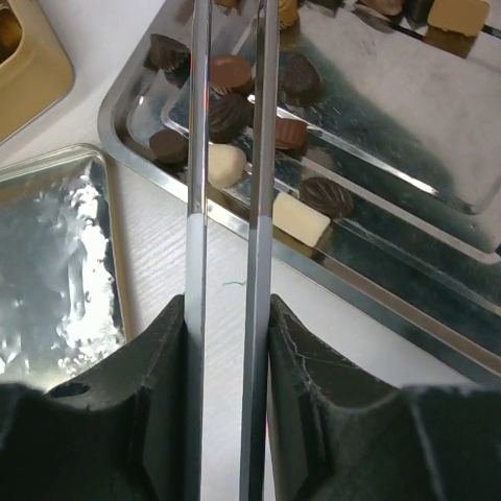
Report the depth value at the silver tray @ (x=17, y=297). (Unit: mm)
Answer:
338 mm
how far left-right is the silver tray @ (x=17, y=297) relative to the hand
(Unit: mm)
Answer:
left 160 mm
